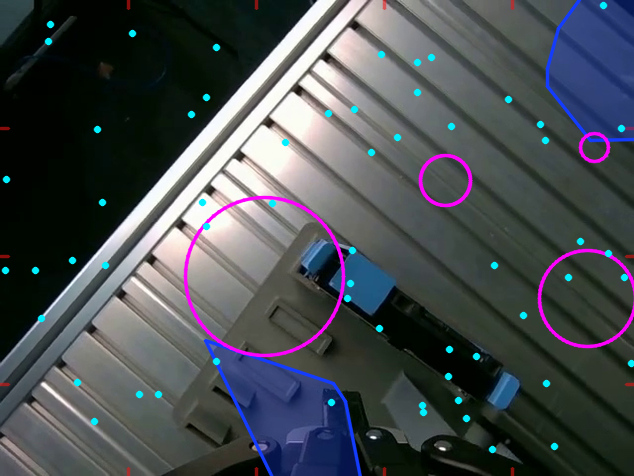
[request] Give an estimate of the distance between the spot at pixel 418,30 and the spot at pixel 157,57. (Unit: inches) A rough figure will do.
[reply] ~41in
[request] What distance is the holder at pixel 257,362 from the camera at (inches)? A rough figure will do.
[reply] The holder at pixel 257,362 sits about 13in away.
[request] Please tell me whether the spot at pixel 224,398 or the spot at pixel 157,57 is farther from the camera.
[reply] The farther one is the spot at pixel 157,57.
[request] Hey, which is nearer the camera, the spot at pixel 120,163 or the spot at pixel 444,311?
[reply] The spot at pixel 444,311 is nearer the lens.
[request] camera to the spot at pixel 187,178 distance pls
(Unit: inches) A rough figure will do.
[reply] Around 14in.
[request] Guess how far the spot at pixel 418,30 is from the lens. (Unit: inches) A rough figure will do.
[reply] That's 14in.
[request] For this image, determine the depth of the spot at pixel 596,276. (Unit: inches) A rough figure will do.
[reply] The camera is 14in from the spot at pixel 596,276.
